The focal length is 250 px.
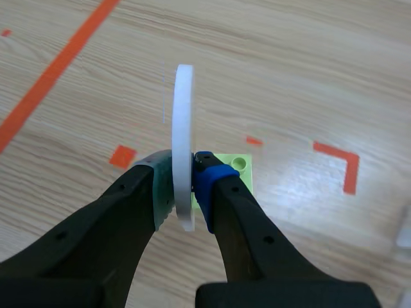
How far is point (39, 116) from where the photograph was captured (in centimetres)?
24.0

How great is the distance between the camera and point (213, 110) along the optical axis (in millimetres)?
246

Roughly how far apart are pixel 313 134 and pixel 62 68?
0.266 m

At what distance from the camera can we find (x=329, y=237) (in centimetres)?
20.1

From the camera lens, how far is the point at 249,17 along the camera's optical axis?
298mm

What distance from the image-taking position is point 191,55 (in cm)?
27.3

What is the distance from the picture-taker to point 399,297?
0.184 m

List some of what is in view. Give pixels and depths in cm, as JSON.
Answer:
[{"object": "card", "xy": [183, 129], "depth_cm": 8.7}]

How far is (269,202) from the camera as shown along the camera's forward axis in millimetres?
211

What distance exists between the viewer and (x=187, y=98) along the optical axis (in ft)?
0.289

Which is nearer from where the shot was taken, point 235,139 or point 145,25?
point 235,139

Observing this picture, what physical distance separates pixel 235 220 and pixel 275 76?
0.733ft

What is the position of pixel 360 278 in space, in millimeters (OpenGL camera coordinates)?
(115, -96, -189)

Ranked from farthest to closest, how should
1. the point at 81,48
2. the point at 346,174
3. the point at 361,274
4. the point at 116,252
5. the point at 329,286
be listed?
the point at 81,48 > the point at 346,174 > the point at 361,274 > the point at 116,252 > the point at 329,286

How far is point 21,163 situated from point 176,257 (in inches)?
6.34

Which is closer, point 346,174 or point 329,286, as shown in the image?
point 329,286

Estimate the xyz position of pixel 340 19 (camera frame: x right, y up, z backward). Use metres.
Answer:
(0.158, 0.161, -0.299)

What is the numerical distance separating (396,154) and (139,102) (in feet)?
0.815
